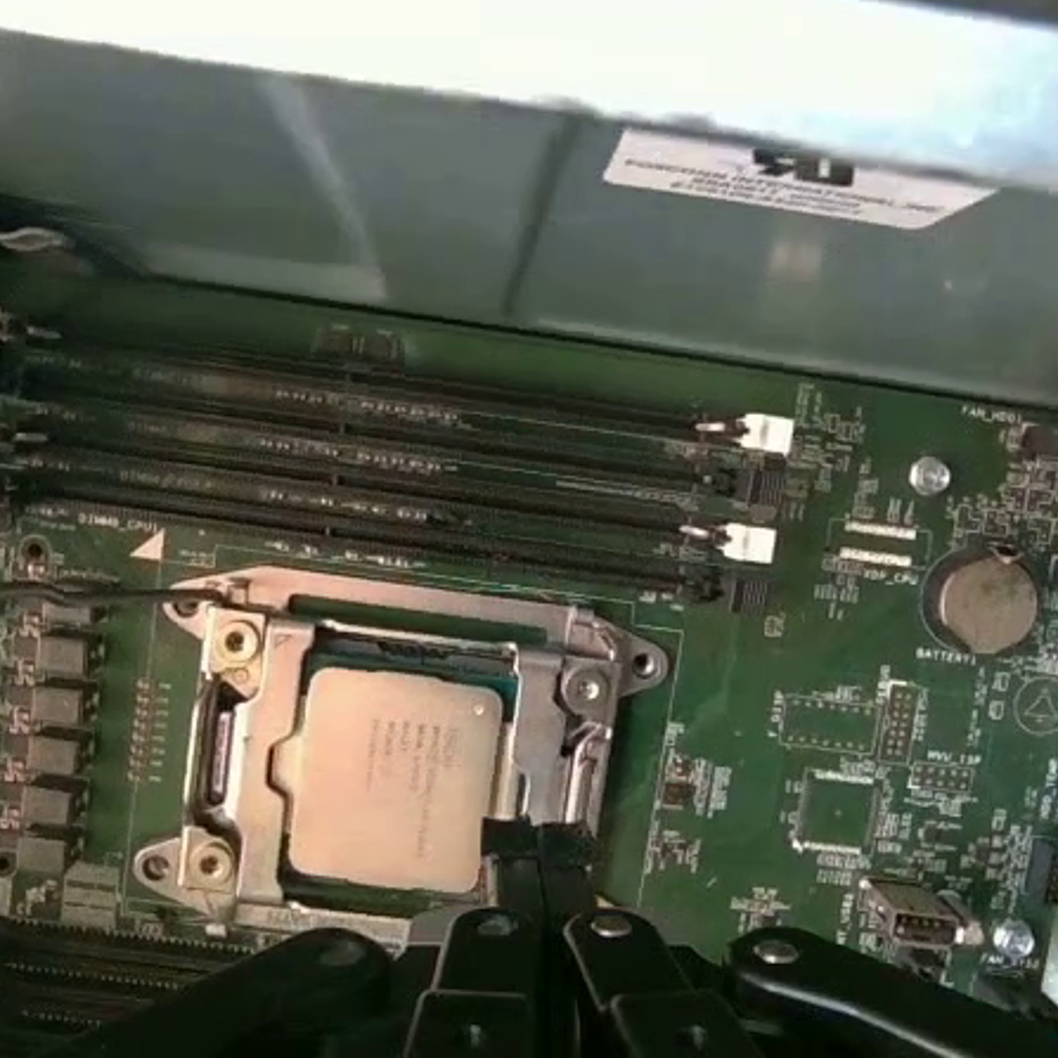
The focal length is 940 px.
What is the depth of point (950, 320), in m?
0.128
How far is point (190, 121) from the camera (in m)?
0.092
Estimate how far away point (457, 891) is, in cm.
19.1
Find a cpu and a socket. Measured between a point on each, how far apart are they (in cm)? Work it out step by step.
Cpu: at (389, 777), depth ≈ 18.9 cm
Socket: at (233, 739), depth ≈ 19.0 cm
Difference in the image plane ≈ 3.3 cm
Depth difference = 19.0 − 18.9 = 0.1 cm
Distance = √(difference in the image plane² + depth difference²) = √(3.3² + 0.1²) = 3.3 cm
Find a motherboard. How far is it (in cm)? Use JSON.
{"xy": [836, 725], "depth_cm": 19.8}
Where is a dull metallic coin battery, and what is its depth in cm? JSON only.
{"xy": [976, 604], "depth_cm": 19.1}
